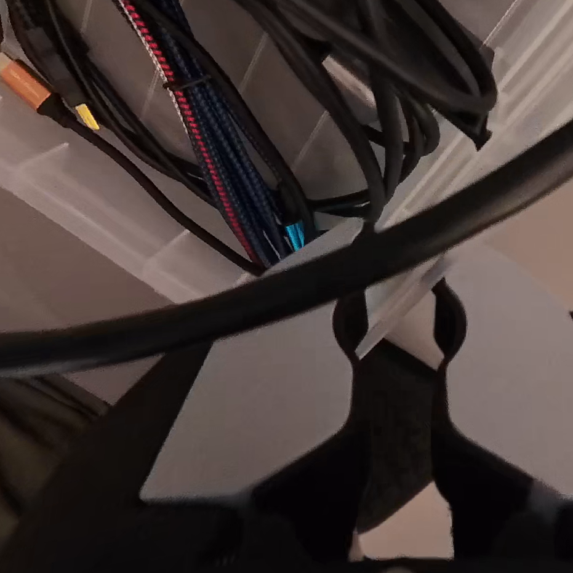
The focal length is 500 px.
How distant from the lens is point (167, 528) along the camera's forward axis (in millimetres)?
68

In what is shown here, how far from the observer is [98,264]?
322 mm

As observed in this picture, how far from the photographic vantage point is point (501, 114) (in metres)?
0.15

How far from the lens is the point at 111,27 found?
212 millimetres

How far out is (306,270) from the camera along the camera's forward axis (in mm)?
59

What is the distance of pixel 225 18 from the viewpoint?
18.7 centimetres

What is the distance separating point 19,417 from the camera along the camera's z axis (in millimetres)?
470

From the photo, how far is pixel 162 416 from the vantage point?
8.3 centimetres

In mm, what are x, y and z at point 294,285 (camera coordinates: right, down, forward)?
(2, 0, 59)

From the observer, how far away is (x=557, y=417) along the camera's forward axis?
0.221ft
